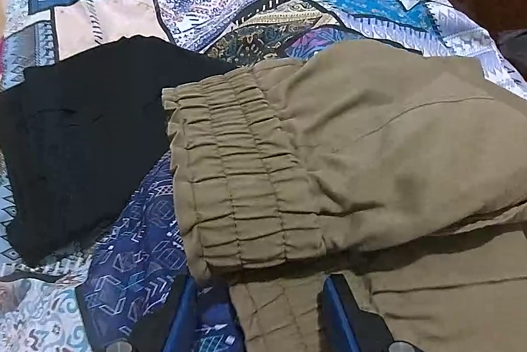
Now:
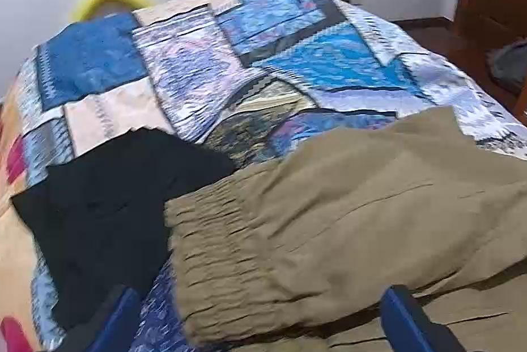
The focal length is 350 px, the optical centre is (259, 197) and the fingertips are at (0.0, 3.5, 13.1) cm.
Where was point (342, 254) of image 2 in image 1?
[409, 157]
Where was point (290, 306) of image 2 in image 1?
[342, 221]
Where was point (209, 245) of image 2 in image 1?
[225, 134]
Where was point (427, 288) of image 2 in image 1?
[496, 215]
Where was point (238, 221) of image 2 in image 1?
[263, 109]
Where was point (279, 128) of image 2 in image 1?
[296, 39]
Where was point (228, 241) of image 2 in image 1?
[250, 131]
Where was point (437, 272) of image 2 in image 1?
[513, 196]
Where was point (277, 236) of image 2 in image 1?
[315, 133]
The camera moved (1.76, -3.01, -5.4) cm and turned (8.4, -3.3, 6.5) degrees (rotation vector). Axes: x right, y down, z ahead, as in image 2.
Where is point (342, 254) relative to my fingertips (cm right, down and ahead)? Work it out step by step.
Match in image 1: (409, 157)
Lens distortion: significant, but it mostly cancels in the depth
Without the rotation = (409, 157) rotated by (-8.4, 3.3, -6.5) degrees = (429, 190)
Parallax in x = 429 - 342 = 87 px
Pixels from centre = 429 - 259 = 170 px
Depth = (focal length · move right - pixels from centre · move ahead) / parallax = (350 · 1.76 - 170 · (-5.4)) / 87 = (616 - (-918)) / 87 = 1534 / 87 = 17.6 cm
Right of the camera = (x - centre x) · depth / focal length = (342 - 259) · 17.6 / 350 = 4.2 cm
Down from the camera = (y - centre y) · depth / focal length = (254 - 197) · 17.6 / 350 = 2.9 cm
Offset = (right, down, depth) - fingertips = (4.2, 2.9, 17.6) - (0.0, 3.5, 13.1) = (4.2, -0.6, 4.5) cm
Would closing now pinch that exact spot? no
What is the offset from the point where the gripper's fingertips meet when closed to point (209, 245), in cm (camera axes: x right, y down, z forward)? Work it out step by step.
Match in image 1: (225, 134)
Lens distortion: small
Without the rotation = (225, 134) rotated by (-8.4, 3.3, -6.5) degrees = (242, 189)
Parallax in y = 189 - 245 = -56 px
Pixels from centre = 189 - 197 = -8 px
Depth = (focal length · move down - pixels from centre · move ahead) / parallax = (350 · (-3.01) - (-8) · (-5.4)) / (-56) = (-1053.5 - 43.2) / (-56) = -1096.7 / (-56) = 19.6 cm
Right of the camera = (x - centre x) · depth / focal length = (209 - 259) · 19.6 / 350 = -2.8 cm
Down from the camera = (y - centre y) · depth / focal length = (245 - 197) · 19.6 / 350 = 2.7 cm
Offset = (right, down, depth) - fingertips = (-2.8, 2.7, 19.6) - (0.0, 3.5, 13.1) = (-2.8, -0.8, 6.5) cm
Would closing now pinch that exact spot? no
